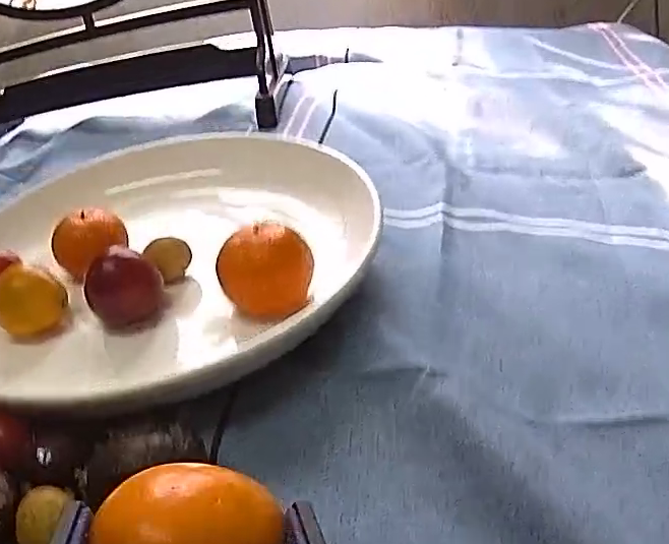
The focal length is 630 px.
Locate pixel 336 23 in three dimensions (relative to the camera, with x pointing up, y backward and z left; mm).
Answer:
(510, -1227, -23)

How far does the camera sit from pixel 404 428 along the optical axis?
228mm

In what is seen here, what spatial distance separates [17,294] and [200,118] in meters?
0.340

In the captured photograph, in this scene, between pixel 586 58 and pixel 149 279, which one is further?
pixel 586 58

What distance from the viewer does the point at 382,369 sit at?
0.819ft

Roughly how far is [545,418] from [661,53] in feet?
1.870

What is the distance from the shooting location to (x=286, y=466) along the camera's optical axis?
8.85 inches

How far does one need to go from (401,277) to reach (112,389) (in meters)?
0.159

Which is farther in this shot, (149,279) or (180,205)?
(180,205)

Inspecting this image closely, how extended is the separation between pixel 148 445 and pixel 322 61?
0.560m

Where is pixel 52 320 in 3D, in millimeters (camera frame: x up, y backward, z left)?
(-23, -292, 141)

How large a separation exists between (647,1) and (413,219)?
40.80 inches

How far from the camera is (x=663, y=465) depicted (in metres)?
0.203

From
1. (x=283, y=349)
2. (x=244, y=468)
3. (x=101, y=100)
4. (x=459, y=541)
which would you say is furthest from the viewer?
(x=101, y=100)

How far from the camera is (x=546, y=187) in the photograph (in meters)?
0.395

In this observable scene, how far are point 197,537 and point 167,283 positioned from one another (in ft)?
0.780

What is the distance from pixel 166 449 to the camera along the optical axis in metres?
0.202

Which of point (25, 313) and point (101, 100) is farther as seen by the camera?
point (101, 100)

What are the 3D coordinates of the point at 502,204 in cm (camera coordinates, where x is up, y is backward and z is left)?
(4.3, -38.0, -10.5)

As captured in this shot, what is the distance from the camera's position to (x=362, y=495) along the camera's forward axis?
8.26 inches

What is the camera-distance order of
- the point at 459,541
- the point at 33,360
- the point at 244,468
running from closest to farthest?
1. the point at 459,541
2. the point at 244,468
3. the point at 33,360

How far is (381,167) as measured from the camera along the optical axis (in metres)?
0.441

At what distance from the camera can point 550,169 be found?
416 millimetres
